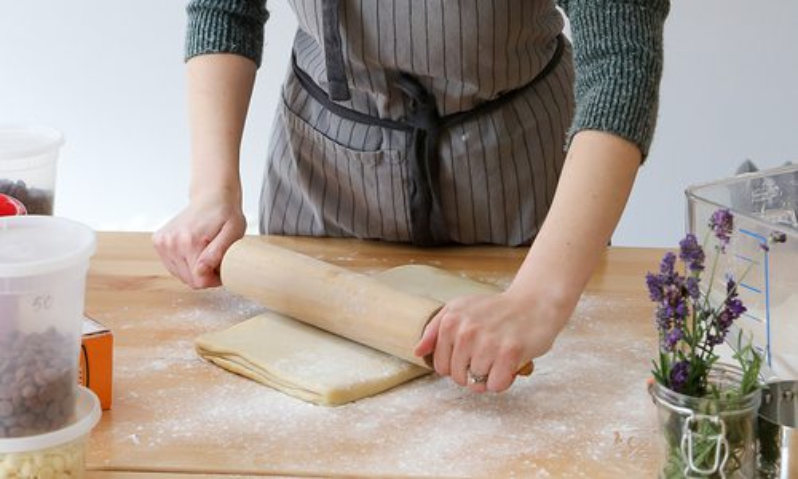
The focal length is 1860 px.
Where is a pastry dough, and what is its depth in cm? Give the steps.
Position in the image: (324, 352)
Edge pixels: (200, 355), (493, 291)
Size in pixels = √((493 - 200)² + (355 - 291)²) = 300 px
Real size ≈ 31.5 cm
Distance from the camera = focal length · real size / size in pixels = 1860 · 31.5 / 300 = 195.3 cm
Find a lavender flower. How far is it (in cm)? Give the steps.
Position in the image: (693, 310)
Edge pixels: (679, 391), (715, 211)
Size in pixels = √((715 - 679)² + (391 - 211)²) = 184 px
Real size ≈ 16.3 cm
Distance from the camera = focal length · real size / size in pixels = 1860 · 16.3 / 184 = 164.8 cm
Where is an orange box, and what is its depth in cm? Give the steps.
Position in the image: (98, 361)
Edge pixels: (93, 320), (104, 409)
Size in pixels = √((104 - 93)² + (409 - 320)²) = 90 px
Real size ≈ 8.9 cm
Distance from the camera = focal length · real size / size in pixels = 1860 · 8.9 / 90 = 183.9 cm
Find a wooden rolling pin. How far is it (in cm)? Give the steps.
Position in the image: (332, 299)
Edge pixels: (224, 261), (530, 372)
Size in pixels = √((530 - 224)² + (372 - 261)²) = 326 px
Real size ≈ 35.0 cm
Distance from the camera = focal length · real size / size in pixels = 1860 · 35.0 / 326 = 199.7 cm
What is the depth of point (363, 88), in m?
2.34
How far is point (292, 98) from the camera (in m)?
2.47
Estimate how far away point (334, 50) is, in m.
2.27
